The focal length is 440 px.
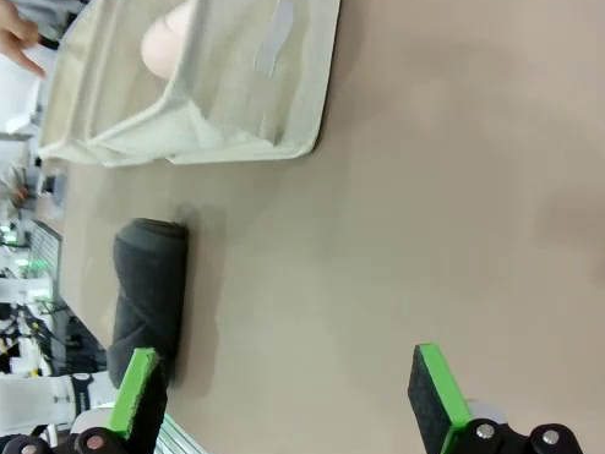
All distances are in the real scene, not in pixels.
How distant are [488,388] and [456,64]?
0.660 ft

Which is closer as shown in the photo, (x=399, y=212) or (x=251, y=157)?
(x=399, y=212)

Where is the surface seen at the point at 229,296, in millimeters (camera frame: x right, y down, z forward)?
(-70, 67, 423)

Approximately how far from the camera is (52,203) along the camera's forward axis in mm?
2037

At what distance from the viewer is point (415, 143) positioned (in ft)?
0.931

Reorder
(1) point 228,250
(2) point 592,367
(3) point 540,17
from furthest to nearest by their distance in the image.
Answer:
(1) point 228,250, (3) point 540,17, (2) point 592,367

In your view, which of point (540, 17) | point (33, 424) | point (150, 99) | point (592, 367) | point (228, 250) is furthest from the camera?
point (33, 424)

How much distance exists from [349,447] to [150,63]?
1.494ft

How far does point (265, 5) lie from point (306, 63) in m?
0.062

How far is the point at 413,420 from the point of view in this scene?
0.855 ft

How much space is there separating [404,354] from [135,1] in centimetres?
50.4

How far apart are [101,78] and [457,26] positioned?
0.407 metres

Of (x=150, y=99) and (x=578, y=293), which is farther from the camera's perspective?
(x=150, y=99)

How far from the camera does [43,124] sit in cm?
69.4

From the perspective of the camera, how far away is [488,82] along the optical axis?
0.810ft

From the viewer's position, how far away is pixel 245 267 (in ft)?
1.336

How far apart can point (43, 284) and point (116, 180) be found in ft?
4.740

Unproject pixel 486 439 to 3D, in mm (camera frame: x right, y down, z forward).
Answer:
(44, 49, 90)

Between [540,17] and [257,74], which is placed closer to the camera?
[540,17]

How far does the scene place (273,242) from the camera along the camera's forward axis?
0.381 m

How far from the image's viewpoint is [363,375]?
0.968 ft

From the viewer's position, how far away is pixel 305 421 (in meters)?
0.330

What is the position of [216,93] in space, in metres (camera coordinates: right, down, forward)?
(-0.058, -0.091, 0.290)
